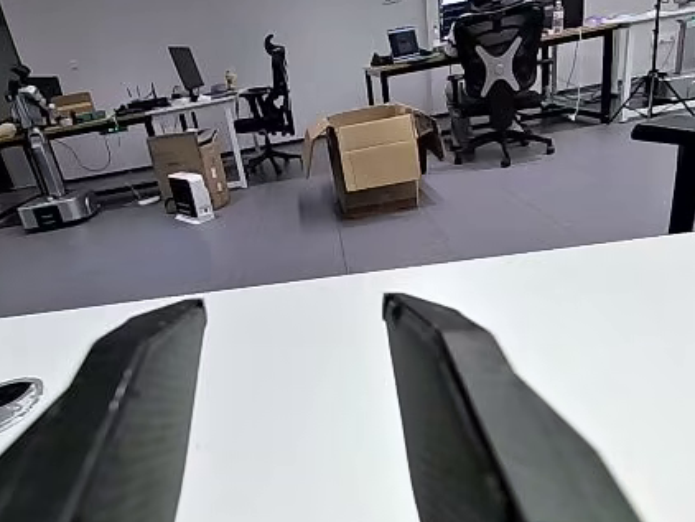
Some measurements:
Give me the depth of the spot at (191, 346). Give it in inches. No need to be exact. 4 inches
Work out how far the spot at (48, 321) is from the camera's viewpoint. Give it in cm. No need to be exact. 37 centimetres
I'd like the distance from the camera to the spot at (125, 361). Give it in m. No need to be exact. 0.07 metres
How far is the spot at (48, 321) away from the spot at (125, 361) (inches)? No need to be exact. 15 inches
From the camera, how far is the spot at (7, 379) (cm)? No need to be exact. 31 centimetres
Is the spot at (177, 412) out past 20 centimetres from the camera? no
